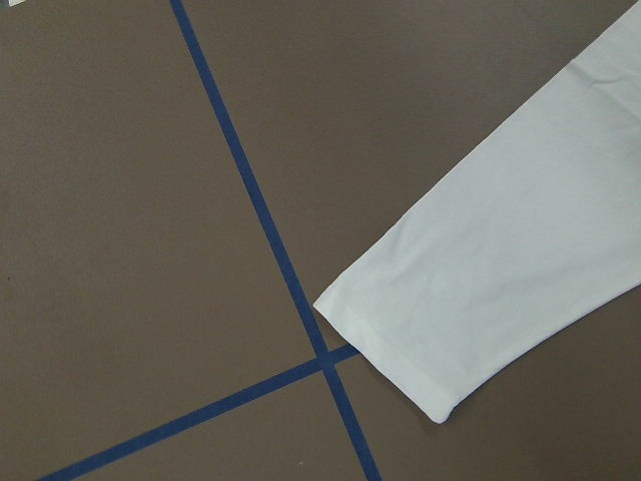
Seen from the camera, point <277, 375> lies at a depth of 35.2 centimetres.
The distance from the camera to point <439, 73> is 39.5 centimetres.
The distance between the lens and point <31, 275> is 37.4 centimetres.
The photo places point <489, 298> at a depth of 35.6 centimetres.
